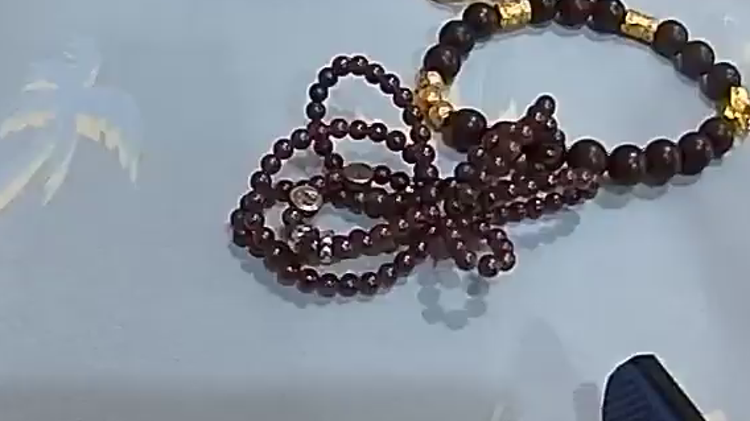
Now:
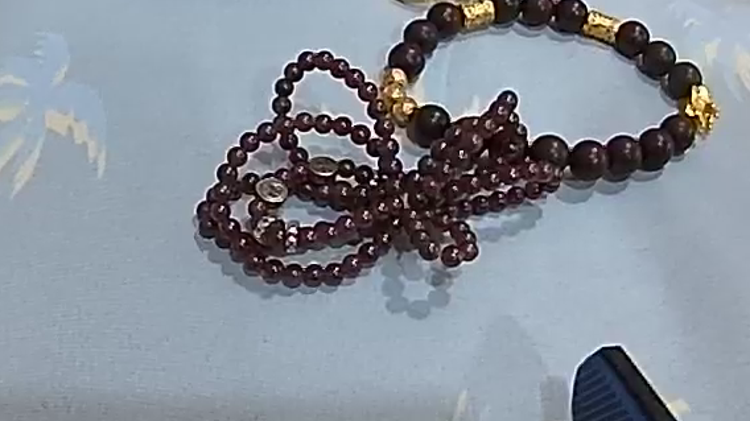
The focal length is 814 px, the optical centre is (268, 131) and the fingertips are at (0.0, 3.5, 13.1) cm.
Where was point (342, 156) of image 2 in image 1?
[378, 163]
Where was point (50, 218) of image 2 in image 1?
[83, 226]
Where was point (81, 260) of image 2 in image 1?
[114, 270]
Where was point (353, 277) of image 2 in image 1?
[388, 286]
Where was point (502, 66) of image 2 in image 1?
[539, 68]
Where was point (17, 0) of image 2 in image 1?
[47, 3]
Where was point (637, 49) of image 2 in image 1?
[675, 49]
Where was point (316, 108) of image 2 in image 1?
[350, 114]
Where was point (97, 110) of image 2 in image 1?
[129, 115]
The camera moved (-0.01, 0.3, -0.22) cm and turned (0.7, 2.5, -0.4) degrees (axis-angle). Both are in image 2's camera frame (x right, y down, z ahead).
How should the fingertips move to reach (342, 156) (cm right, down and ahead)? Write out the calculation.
Same point in image 1: (378, 163)
Lens distortion: small
Corrected for the turn = (378, 163) rotated by (-0.7, -2.5, 0.4) degrees = (342, 173)
Parallax in y = 173 − 156 = 17 px
Pixels from centre = 173 − 131 = 42 px
Depth = (focal length × move down − pixels from centre × move ahead) / parallax = (814 × 0.3 − 42 × (-0.22)) / 17 = (244.2 − (-9.24)) / 17 = 253.44 / 17 = 14.9 cm
Right of the camera = (x − centre x) × depth / focal length = (342 − 268) × 14.9 / 814 = 1.4 cm
Down from the camera = (y − centre y) × depth / focal length = (156 − 131) × 14.9 / 814 = 0.5 cm
Offset = (right, down, depth) − fingertips = (1.4, 0.5, 14.9) − (0.0, 3.5, 13.1) = (1.4, -3.0, 1.8) cm
Between the fingers? no
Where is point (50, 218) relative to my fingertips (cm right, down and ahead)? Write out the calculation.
Same point in image 1: (83, 226)
Lens distortion: small
Corrected for the turn = (83, 226) rotated by (-0.7, -2.5, 0.4) degrees = (44, 236)
Parallax in y = 236 − 218 = 18 px
Pixels from centre = 236 − 131 = 105 px
Depth = (focal length × move down − pixels from centre × move ahead) / parallax = (814 × 0.3 − 105 × (-0.22)) / 18 = (244.2 − (-23.1)) / 18 = 267.3 / 18 = 14.9 cm
Right of the camera = (x − centre x) × depth / focal length = (50 − 268) × 14.9 / 814 = -4.0 cm
Down from the camera = (y − centre y) × depth / focal length = (218 − 131) × 14.9 / 814 = 1.6 cm
Offset = (right, down, depth) − fingertips = (-4.0, 1.6, 14.9) − (0.0, 3.5, 13.1) = (-4.0, -1.9, 1.8) cm
Between the fingers? no
